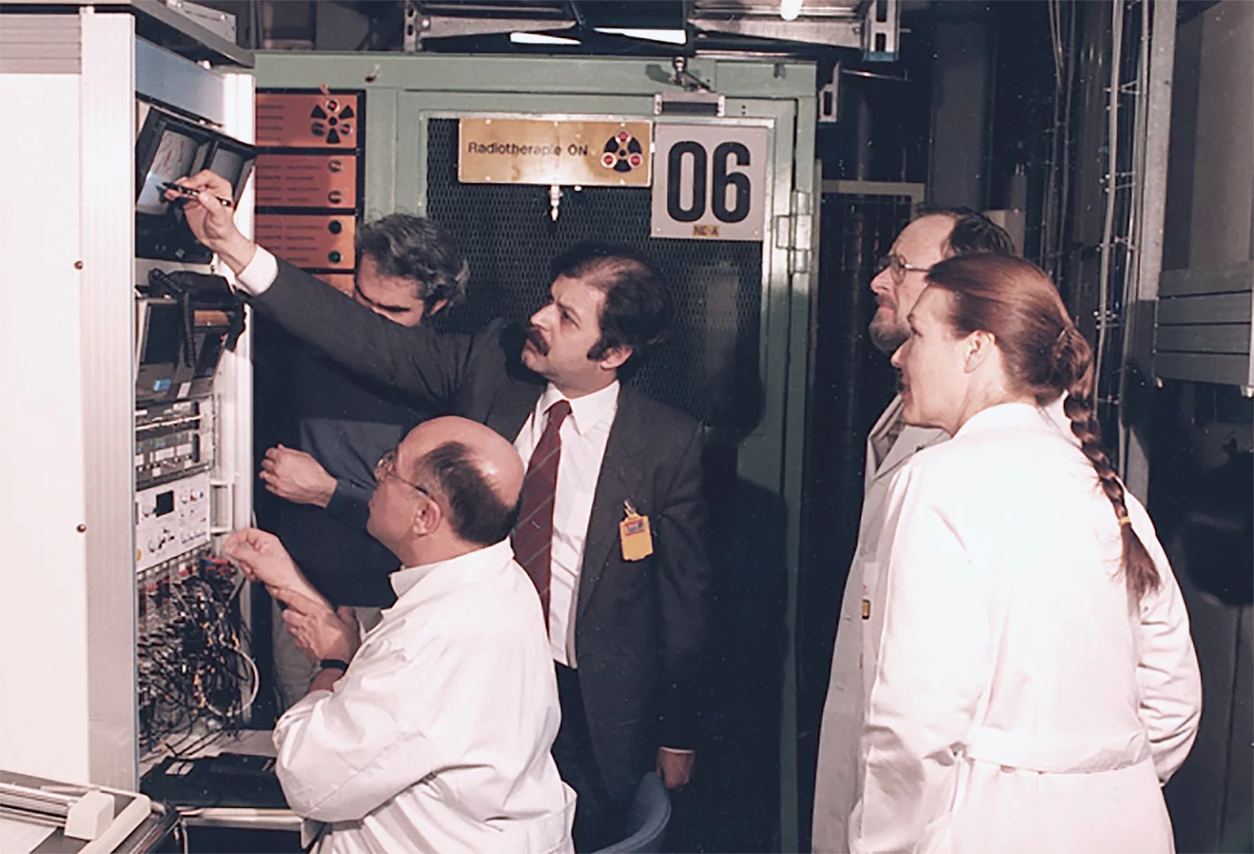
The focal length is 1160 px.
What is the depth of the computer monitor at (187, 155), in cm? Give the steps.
Edges: (180, 115), (180, 262)
Physical size ≈ 25.4 cm
Apparent size = 262 - 115 = 147 px
Distance from the camera = focal length × physical size / apparent size = 1160 × 25.4 / 147 = 200.4 cm
